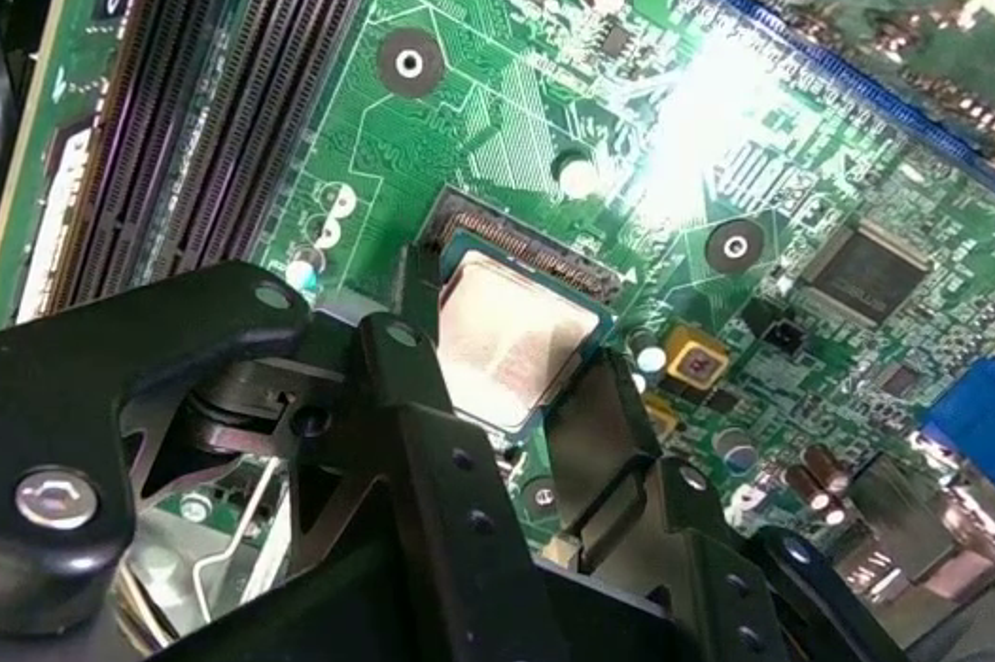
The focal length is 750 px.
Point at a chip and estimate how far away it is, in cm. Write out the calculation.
Position in the image: (861, 277)
Opposite edges: (841, 312), (888, 237)
Span in pixels = √((888 - 841)² + (312 - 237)²) = 89 px
Actual span ≈ 1.8 cm
Depth = focal length · actual span / span in pixels = 750 · 1.8 / 89 = 15.2 cm
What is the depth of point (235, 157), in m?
0.14
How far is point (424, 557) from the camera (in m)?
0.07
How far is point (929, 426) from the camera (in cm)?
17.6
